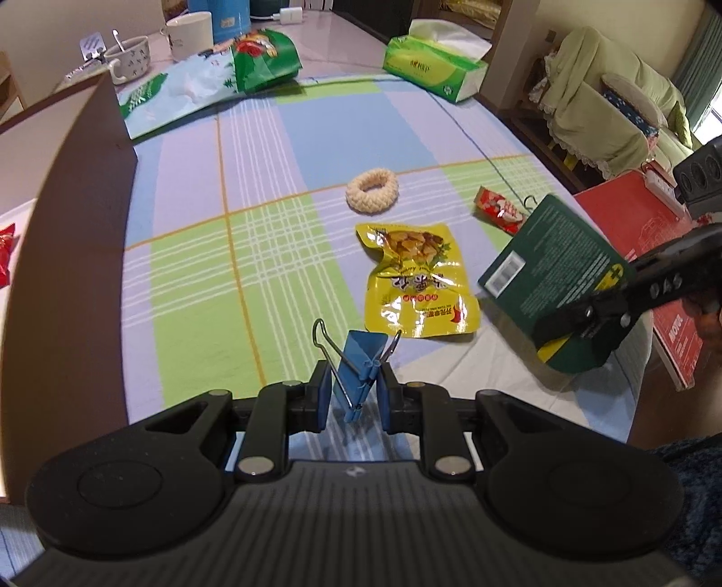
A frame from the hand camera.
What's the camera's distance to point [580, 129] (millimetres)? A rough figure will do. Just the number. 1411
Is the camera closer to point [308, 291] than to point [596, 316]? No
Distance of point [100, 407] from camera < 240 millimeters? Yes
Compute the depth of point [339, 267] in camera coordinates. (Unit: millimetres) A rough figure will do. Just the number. 255
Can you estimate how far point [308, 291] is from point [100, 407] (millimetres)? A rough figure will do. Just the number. 164
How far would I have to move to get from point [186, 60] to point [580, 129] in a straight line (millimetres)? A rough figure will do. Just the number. 1924
